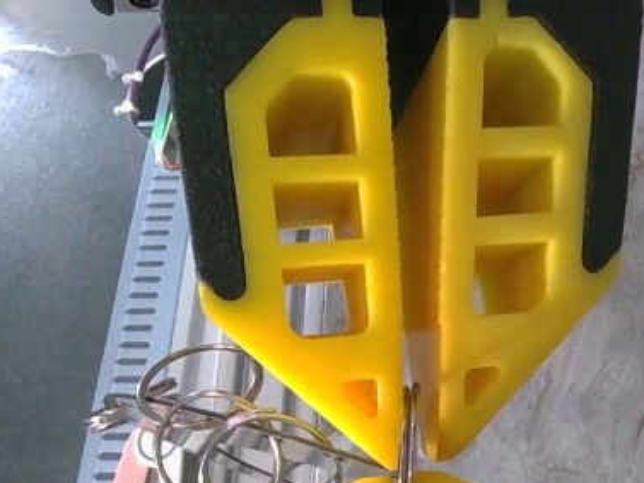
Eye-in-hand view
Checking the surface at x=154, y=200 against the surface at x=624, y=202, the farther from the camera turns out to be the surface at x=154, y=200.
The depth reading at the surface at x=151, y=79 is 0.516 metres.
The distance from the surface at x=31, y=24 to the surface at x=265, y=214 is 0.549 metres.
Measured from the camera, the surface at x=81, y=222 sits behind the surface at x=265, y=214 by 0.374 metres.
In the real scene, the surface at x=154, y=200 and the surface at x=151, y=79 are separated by 0.109 metres, point to point.
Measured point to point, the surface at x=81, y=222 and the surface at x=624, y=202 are 0.421 metres apart.
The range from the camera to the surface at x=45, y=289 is 0.436 metres.
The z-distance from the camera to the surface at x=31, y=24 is 0.557 metres.
